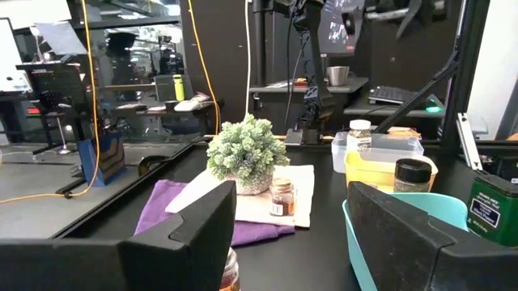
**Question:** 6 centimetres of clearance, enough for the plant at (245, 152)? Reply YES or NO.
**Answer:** NO.

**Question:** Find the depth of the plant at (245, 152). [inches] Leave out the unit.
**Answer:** 17

